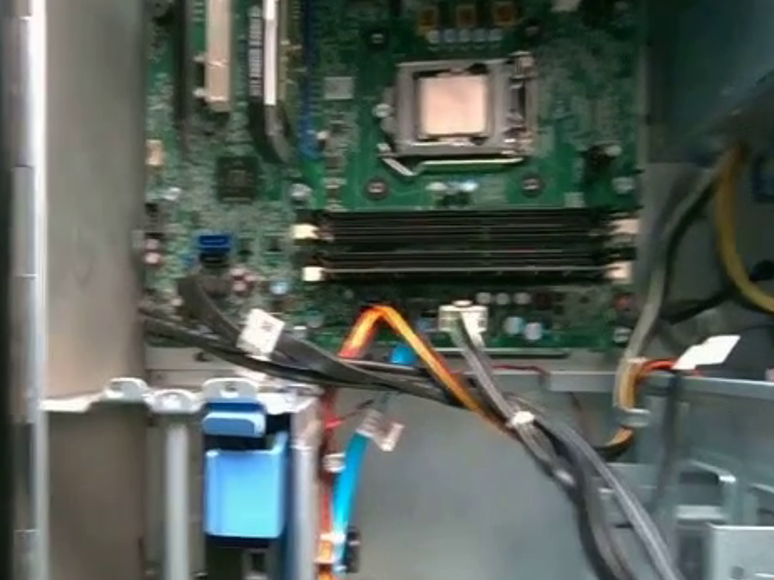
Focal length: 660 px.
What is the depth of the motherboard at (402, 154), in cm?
32.8
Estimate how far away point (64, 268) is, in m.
0.260
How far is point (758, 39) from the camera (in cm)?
23.0
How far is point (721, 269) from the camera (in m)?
0.292
